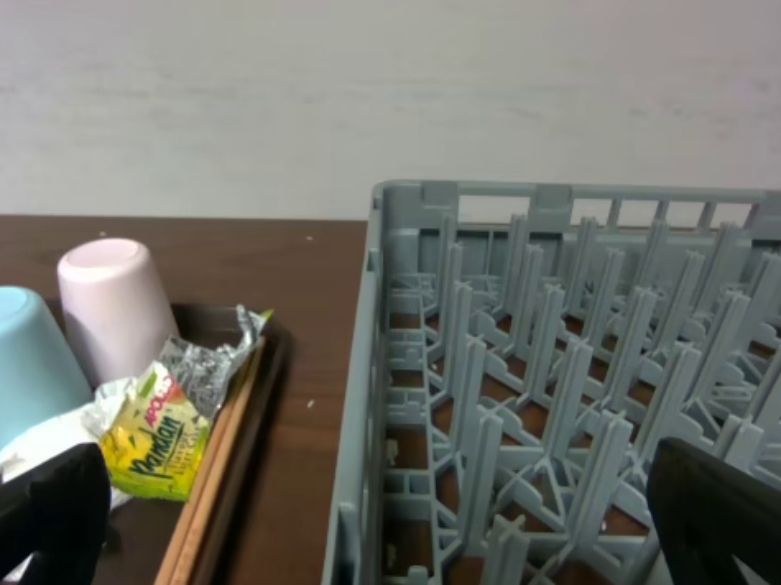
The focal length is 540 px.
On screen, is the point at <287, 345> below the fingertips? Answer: no
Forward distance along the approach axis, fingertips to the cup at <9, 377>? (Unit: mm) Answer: 160 millimeters
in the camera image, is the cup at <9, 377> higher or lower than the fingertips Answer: higher
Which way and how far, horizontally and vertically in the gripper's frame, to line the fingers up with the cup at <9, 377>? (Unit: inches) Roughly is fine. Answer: 8 inches to the left, 3 inches down
